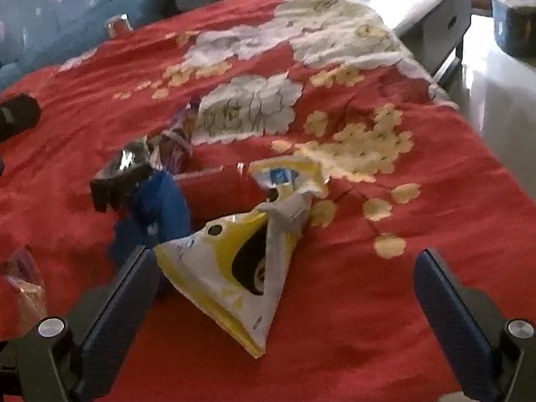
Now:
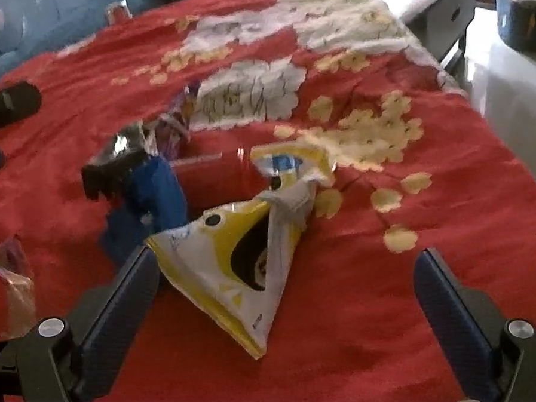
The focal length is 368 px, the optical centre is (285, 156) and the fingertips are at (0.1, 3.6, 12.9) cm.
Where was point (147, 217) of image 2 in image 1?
[153, 227]
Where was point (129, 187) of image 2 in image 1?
[136, 201]
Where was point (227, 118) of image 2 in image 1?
[227, 132]
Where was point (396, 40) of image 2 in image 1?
[389, 54]
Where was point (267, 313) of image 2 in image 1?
[266, 316]
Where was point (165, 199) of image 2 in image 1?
[170, 211]
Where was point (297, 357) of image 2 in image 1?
[295, 356]
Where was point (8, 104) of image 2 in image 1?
[9, 118]
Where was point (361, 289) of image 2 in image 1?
[353, 293]
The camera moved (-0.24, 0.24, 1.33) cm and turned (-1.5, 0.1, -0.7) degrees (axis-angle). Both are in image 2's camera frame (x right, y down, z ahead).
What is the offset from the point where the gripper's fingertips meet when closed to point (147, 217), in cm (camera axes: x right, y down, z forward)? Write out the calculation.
Match in image 1: (153, 227)
Lens distortion: small
With the camera's turn undone = (153, 227) rotated by (1.5, -0.1, 0.7) degrees = (152, 215)
Parallax in x = 152 - 147 = 5 px, too small to triangulate
Depth by eye ≈ 19.1 cm
Right of the camera ≈ -7.6 cm
Down from the camera ≈ 3.4 cm
Offset = (right, down, depth) - fingertips = (-7.6, 3.4, 19.1) - (0.1, 3.6, 12.9) = (-7.7, -0.2, 6.2) cm
Between the fingers? no
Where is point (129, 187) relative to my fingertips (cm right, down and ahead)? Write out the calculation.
Match in image 1: (136, 201)
Lens distortion: small
With the camera's turn undone = (136, 201) rotated by (1.5, -0.1, 0.7) degrees = (135, 189)
Parallax in x = 135 - 129 = 6 px, too small to triangulate
Depth by eye ≈ 18.8 cm
Right of the camera ≈ -8.6 cm
Down from the camera ≈ 1.7 cm
Offset = (right, down, depth) - fingertips = (-8.6, 1.7, 18.8) - (0.1, 3.6, 12.9) = (-8.7, -1.9, 5.9) cm
Between the fingers? no
